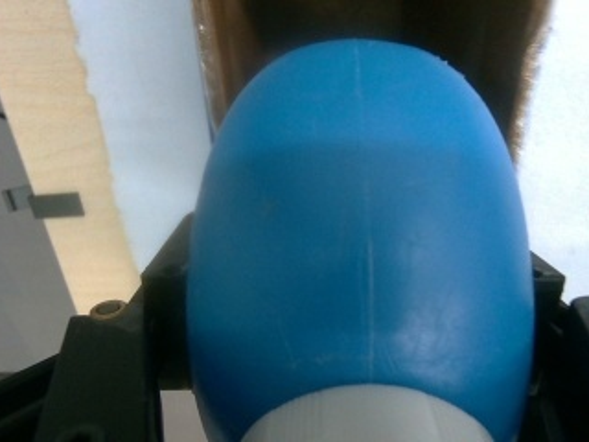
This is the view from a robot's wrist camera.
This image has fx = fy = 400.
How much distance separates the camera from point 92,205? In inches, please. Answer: Point 92,205 sits about 13.2 in away.
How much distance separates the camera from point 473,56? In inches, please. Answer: Point 473,56 sits about 5.8 in away.
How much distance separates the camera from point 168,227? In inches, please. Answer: Point 168,227 sits about 13.1 in away.
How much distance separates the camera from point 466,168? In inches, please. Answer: Point 466,168 sits about 2.7 in away.
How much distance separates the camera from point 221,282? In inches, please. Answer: Point 221,282 sits about 2.6 in away.
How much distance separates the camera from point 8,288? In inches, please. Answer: Point 8,288 sits about 43.8 in away.
